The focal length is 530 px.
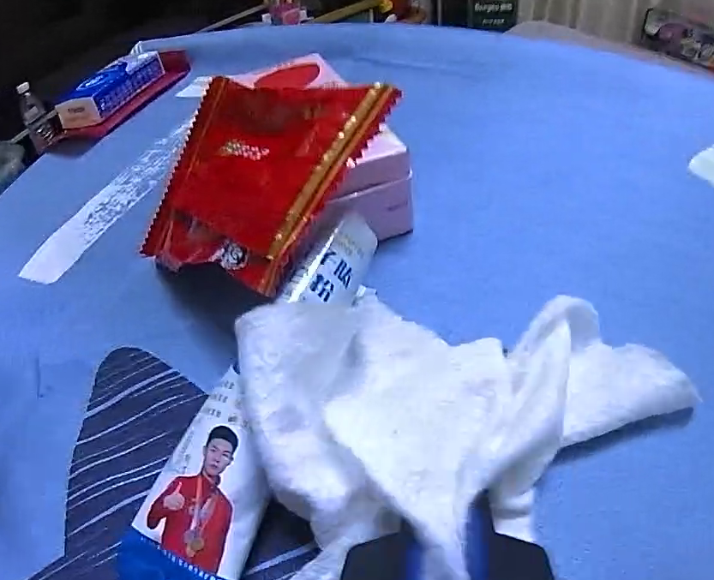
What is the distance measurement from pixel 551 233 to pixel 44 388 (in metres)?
0.206

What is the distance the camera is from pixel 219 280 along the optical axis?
0.200 metres

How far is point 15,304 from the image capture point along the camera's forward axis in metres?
0.217

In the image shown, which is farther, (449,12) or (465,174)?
(449,12)

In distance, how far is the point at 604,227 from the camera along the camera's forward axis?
19.4cm

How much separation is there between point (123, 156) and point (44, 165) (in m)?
0.085

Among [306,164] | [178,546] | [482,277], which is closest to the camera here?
[178,546]

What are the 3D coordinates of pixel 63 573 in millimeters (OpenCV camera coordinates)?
(-93, 79, 124)

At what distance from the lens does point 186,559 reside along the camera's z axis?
0.111m

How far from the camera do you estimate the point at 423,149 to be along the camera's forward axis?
0.808 feet

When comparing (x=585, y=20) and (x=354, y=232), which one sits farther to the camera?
(x=585, y=20)

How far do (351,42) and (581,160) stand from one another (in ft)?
0.603

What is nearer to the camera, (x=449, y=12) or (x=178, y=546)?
(x=178, y=546)

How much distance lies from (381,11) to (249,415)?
2257 mm

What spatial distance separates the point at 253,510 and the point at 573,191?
0.179 m

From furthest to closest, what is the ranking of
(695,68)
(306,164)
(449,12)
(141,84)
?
(449,12)
(695,68)
(141,84)
(306,164)

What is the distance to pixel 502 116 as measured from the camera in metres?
0.260

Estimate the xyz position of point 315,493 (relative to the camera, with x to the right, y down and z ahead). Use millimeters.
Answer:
(-10, 45, 112)

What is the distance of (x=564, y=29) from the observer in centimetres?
216.5

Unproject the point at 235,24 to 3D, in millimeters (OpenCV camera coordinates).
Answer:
(-476, -986, 1743)

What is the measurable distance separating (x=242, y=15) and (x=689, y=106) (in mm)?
1874

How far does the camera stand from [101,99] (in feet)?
1.094

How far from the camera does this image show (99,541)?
0.428 ft
